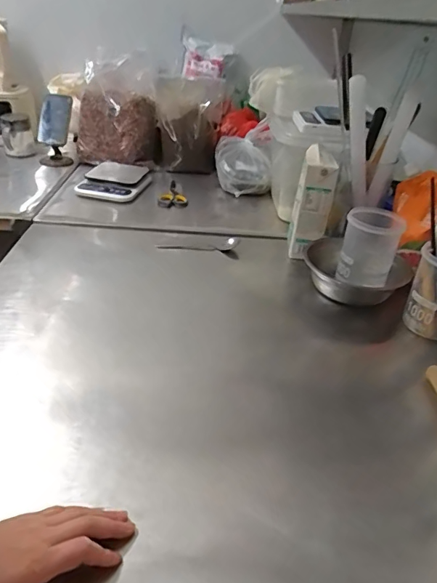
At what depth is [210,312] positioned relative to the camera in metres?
1.21

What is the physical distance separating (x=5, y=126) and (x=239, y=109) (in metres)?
0.70

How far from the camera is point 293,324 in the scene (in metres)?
1.03

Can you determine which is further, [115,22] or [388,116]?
[115,22]

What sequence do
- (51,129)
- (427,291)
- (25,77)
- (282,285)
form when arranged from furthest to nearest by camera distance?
(25,77) → (51,129) → (282,285) → (427,291)

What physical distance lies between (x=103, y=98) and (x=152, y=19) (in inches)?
13.27

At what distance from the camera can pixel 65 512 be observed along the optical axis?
0.41m

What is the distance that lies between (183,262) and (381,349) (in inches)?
23.61

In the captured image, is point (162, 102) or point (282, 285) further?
point (162, 102)

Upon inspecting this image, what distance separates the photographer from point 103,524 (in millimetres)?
403

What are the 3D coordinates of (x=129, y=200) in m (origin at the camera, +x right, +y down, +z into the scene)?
(-0.221, -0.225, 1.105)

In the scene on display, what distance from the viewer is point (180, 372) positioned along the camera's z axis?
131.8 centimetres

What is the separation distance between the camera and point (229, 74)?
4.683 feet

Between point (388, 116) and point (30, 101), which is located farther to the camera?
point (30, 101)

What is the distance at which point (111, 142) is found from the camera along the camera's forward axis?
124.9 centimetres

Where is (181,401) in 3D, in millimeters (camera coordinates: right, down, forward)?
(-113, 333, 1346)

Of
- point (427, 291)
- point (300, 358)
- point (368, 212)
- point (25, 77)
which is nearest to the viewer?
point (427, 291)

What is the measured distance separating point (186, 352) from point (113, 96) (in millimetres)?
758

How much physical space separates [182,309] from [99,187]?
388 mm

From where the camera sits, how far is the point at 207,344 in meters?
1.27

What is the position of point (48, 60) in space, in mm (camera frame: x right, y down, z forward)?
(-535, -725, 1396)

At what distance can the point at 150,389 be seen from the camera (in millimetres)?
1331

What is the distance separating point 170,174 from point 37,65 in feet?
1.86
